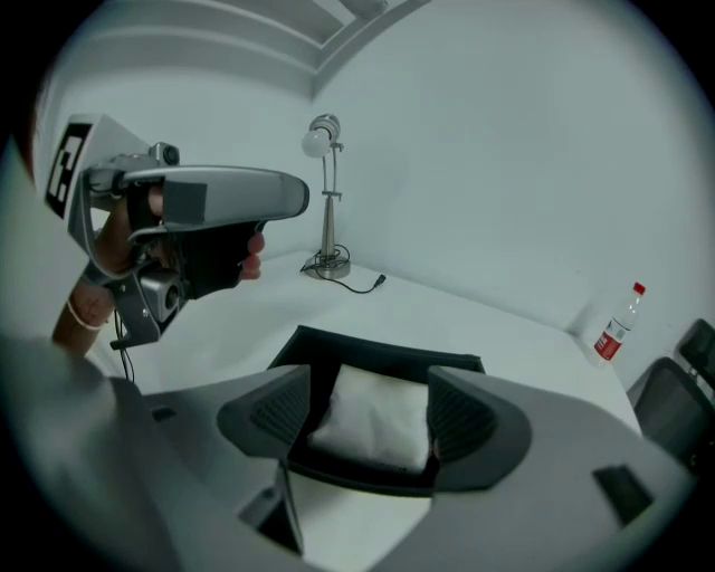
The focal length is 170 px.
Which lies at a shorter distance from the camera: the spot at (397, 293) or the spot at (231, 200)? the spot at (231, 200)
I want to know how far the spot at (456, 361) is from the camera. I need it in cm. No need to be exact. 14 cm
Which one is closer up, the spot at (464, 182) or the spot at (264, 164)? the spot at (464, 182)
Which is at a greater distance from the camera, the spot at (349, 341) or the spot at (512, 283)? the spot at (512, 283)
